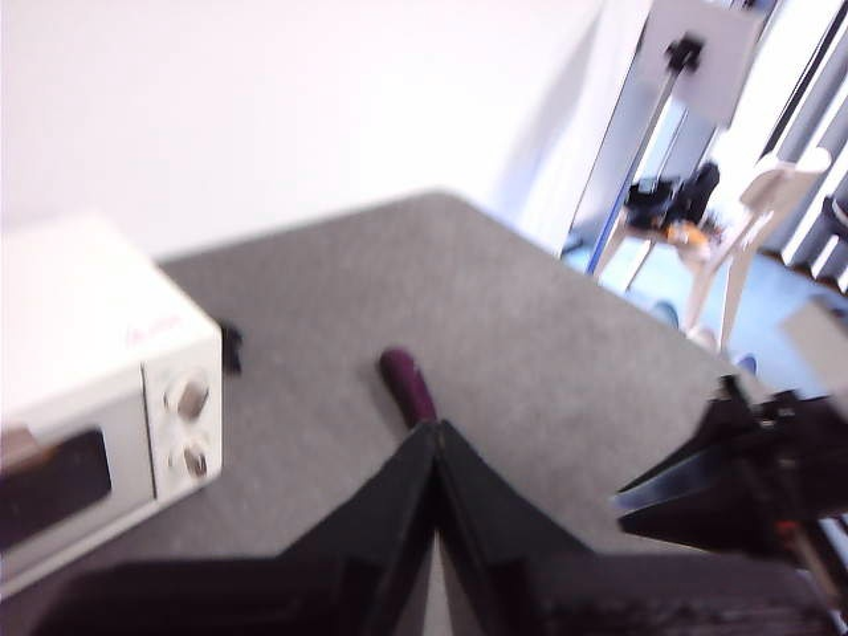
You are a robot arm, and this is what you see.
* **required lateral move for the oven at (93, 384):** left
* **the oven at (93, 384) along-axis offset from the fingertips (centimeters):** 26.1
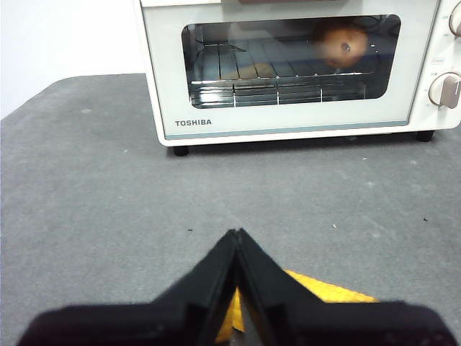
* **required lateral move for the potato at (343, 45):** right
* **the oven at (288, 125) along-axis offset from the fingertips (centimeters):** 27.8
